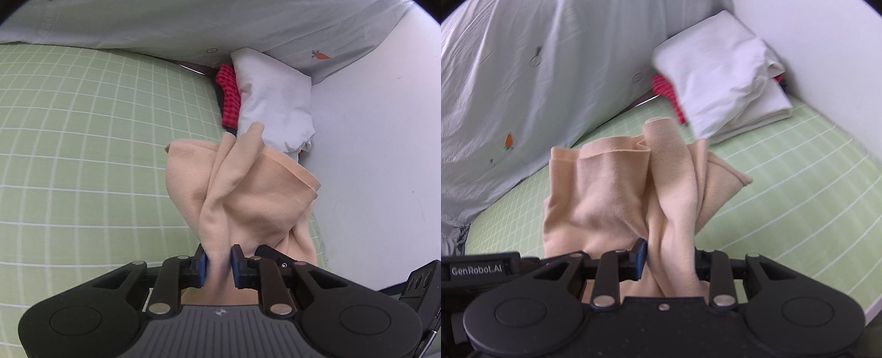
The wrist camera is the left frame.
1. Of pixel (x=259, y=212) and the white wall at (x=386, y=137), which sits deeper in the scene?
The white wall at (x=386, y=137) is more distant.
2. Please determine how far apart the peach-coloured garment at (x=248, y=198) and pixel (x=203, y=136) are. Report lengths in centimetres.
Straight line: 29.8 centimeters.
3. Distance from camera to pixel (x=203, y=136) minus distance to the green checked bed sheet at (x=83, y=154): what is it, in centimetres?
Depth difference is 17.3 centimeters.
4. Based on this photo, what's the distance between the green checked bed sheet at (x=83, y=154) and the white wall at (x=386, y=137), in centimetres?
approx 63.7 centimeters
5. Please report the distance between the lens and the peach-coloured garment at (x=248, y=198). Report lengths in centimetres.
Roughly 14.5 centimeters from the viewpoint.
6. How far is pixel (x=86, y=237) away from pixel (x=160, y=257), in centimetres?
Roughly 9.8 centimeters.
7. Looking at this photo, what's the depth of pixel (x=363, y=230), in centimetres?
The camera is 42.9 centimeters from pixel (x=363, y=230).
